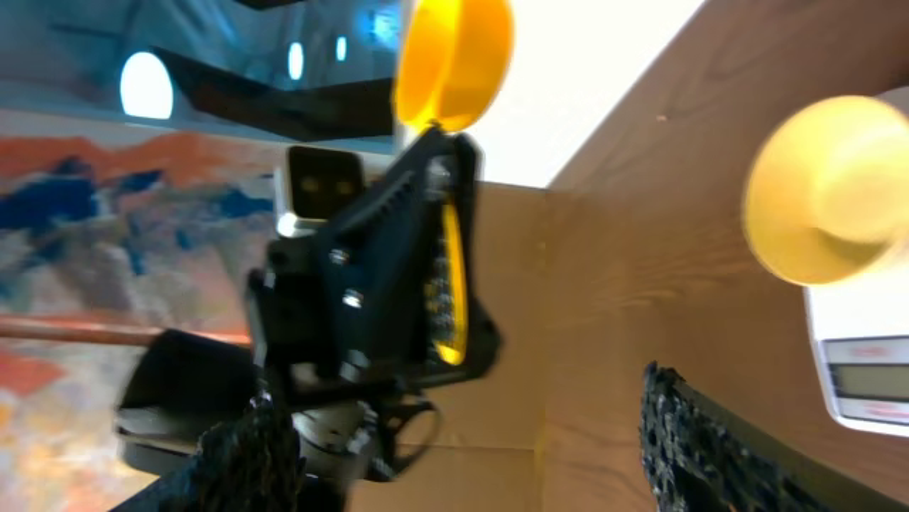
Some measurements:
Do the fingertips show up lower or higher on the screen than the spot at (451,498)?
higher

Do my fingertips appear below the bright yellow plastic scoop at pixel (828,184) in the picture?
yes

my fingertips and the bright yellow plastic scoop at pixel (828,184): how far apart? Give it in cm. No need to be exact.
36 cm

